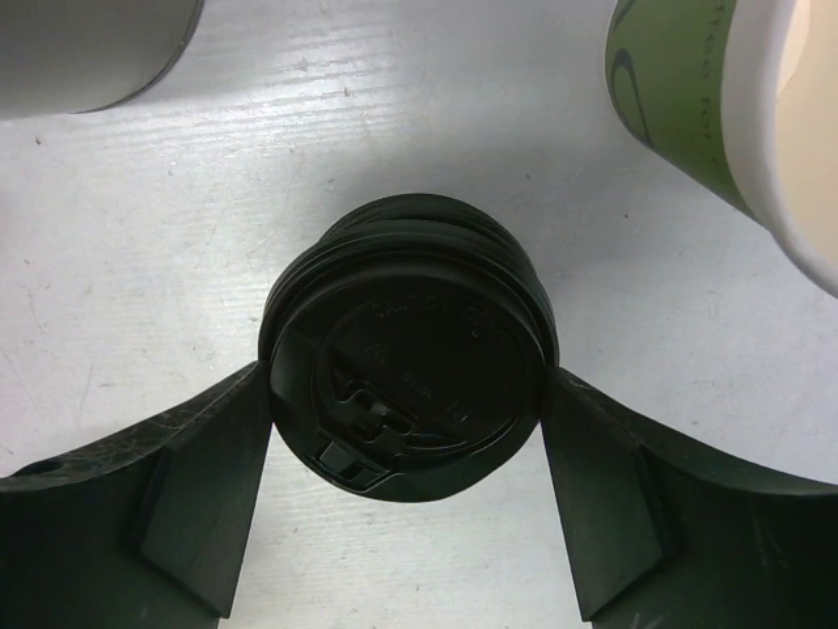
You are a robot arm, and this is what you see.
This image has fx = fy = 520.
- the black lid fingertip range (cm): 1.9
